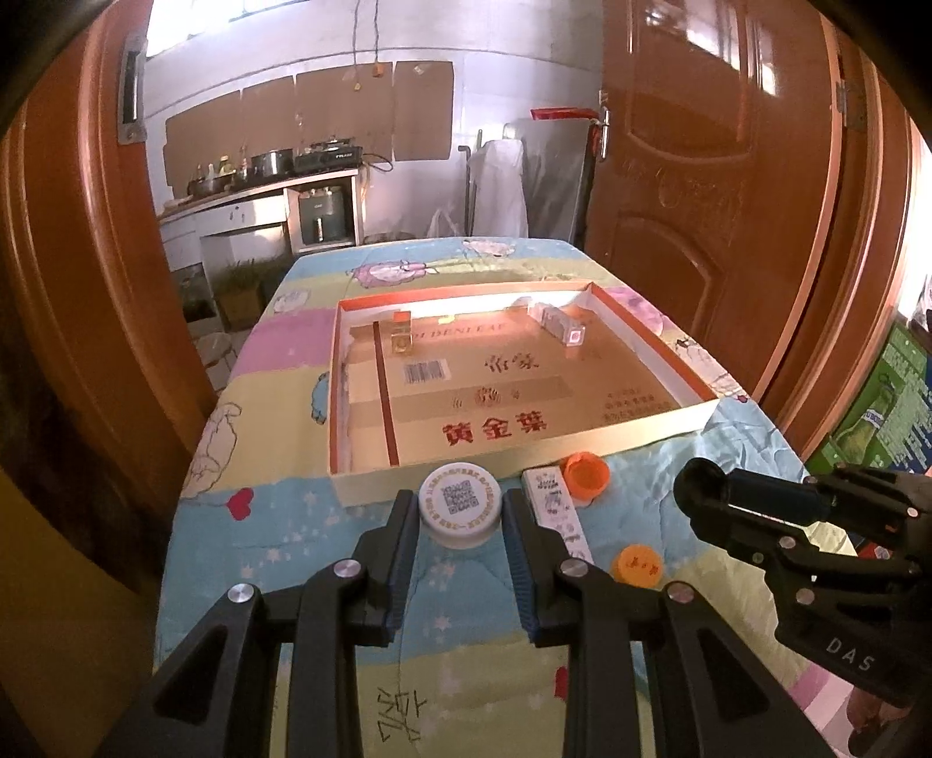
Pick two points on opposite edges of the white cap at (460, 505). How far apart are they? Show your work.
True size ≈ 3.0 cm
Opposite edges: (460, 462), (460, 548)
Size in the image = 548 - 462 = 86 px
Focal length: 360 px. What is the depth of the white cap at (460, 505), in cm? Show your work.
Distance = focal length * true size / size in the image = 360 * 3.0 / 86 = 12.6 cm
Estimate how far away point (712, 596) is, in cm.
15.5
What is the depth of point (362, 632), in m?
0.07
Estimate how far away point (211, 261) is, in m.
1.40
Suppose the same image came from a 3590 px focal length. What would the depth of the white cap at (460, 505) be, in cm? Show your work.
Distance = focal length * true size / size in the image = 3590 * 3.0 / 86 = 125.2 cm
